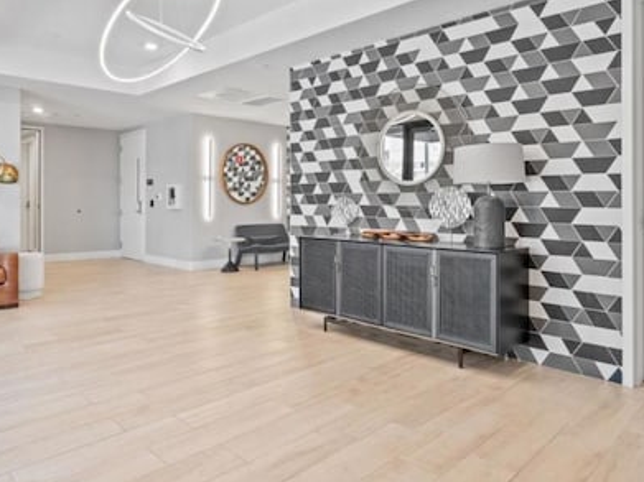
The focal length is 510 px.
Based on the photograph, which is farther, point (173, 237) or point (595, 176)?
point (173, 237)

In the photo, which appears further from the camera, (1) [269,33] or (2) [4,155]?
(2) [4,155]

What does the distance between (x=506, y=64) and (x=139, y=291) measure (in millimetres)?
4435

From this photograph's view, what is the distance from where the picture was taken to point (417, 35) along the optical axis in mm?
4123

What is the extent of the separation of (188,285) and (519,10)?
4640mm

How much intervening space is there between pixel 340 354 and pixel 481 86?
2169 millimetres

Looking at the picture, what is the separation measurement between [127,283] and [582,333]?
5022 millimetres

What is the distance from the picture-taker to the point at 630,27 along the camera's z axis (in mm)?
3199

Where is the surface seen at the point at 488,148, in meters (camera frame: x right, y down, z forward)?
(1.03, -0.59, 3.39)

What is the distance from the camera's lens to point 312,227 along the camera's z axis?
5017 mm

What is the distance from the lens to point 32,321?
14.2 ft

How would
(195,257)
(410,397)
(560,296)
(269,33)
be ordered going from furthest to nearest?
(195,257) > (269,33) > (560,296) > (410,397)

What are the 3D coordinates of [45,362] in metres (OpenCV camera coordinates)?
(-1.84, 0.81, 3.28)

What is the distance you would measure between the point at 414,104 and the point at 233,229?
4.69 metres

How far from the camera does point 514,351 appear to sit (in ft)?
12.4

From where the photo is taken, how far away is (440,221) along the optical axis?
410 cm

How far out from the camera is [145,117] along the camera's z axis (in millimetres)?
7854

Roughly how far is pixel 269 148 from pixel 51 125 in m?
3.80

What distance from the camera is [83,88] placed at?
5.71 metres

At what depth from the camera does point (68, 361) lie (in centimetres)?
333

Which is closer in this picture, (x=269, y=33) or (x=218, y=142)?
(x=269, y=33)

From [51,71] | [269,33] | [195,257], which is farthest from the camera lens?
[195,257]

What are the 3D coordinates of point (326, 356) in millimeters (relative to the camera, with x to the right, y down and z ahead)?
(17, 795, 3688)
